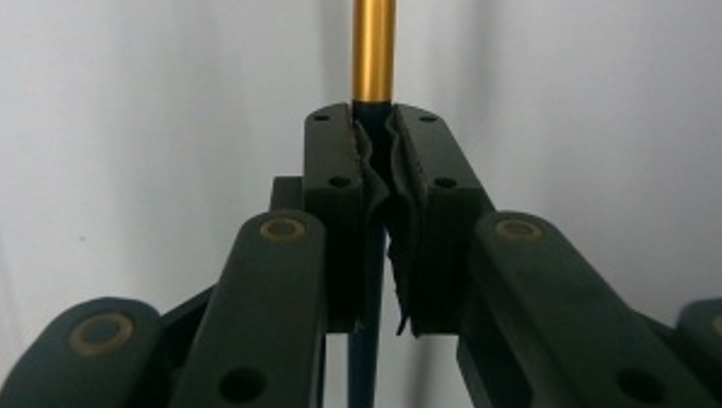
How far from the surface at x=551, y=281 is the surface at x=20, y=235?
Options: 29.0 cm | 9.2 cm | 16.3 cm
Answer: 16.3 cm
Depth of the surface at x=498, y=30 from the viewer?
Options: 13.0 cm | 3.7 cm | 1.9 cm | 6.9 cm
Answer: 13.0 cm
From this vantage point, how far off is the surface at x=8, y=73?
Options: 27.2 cm | 14.7 cm
Answer: 14.7 cm
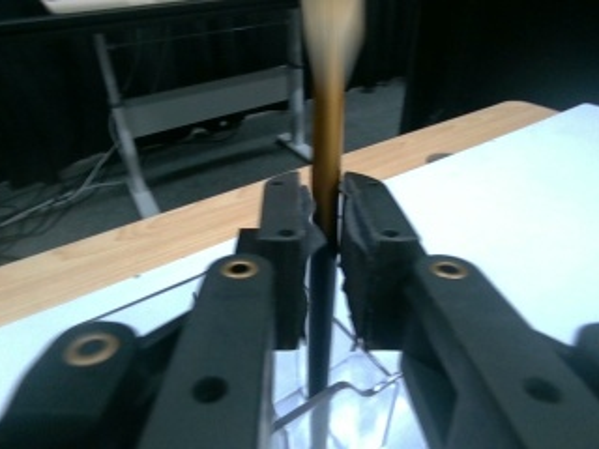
How far from the brown stick at x=326, y=178 is the surface at x=191, y=111?
Options: 170.2 cm | 80.2 cm | 37.8 cm
Answer: 170.2 cm
Depth of the brown stick at x=326, y=178 from the viewer?
Options: 5.7 cm | 10.8 cm
Answer: 10.8 cm
From this vantage point, how far off is the surface at x=173, y=163?
Options: 122.8 cm | 288.8 cm | 80.1 cm | 188.4 cm
Answer: 188.4 cm
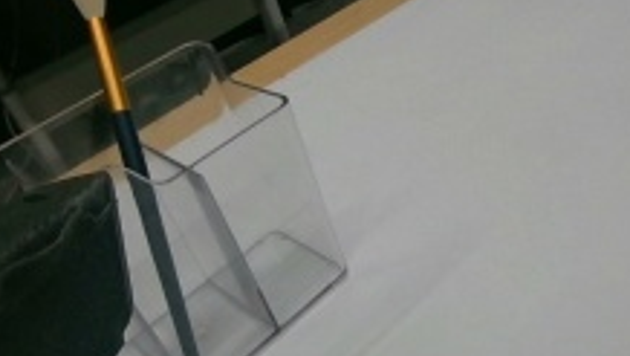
How far from the surface at x=443, y=33 is the holder at x=203, y=270?
Options: 73.7 cm | 18.7 cm | 29.5 cm | 46.6 cm
Answer: 29.5 cm
Depth of the holder at x=203, y=270 from the viewer?
Options: 12.0 cm | 22.4 cm
Answer: 22.4 cm
From this vantage point, how far off is the surface at x=200, y=290?
Options: 22.5 cm | 12.6 cm
Answer: 22.5 cm
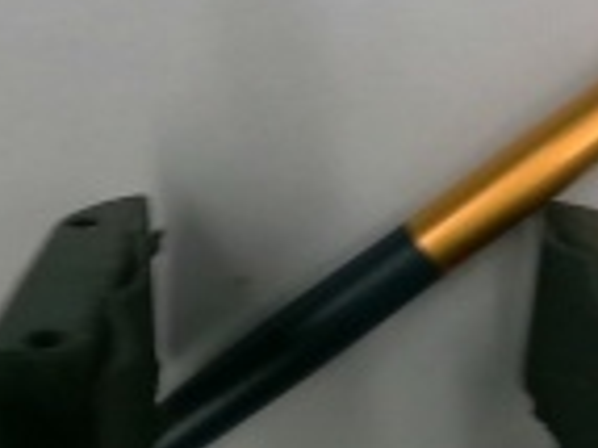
How far from the surface at x=428, y=332 is the gold-ferruled brush at x=537, y=152? In centimetres, please.
Answer: 2.4 cm.
Depth of the surface at x=156, y=27 from the viewer?
Options: 10.1 cm | 35.6 cm | 15.4 cm | 23.4 cm
Answer: 10.1 cm
From this vantage point, how far off is the gold-ferruled brush at x=537, y=152?
Options: 46.9 cm | 9.8 cm | 102.3 cm | 21.5 cm
Answer: 9.8 cm
